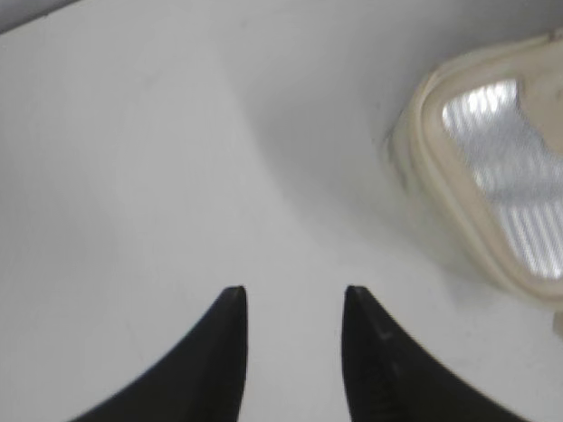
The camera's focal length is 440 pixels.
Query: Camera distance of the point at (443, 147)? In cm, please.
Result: 22.6
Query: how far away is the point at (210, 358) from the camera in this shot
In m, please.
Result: 0.083
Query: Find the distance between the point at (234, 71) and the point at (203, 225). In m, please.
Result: 0.138
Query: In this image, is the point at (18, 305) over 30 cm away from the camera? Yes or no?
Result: Yes.
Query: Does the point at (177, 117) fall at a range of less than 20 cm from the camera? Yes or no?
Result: No.
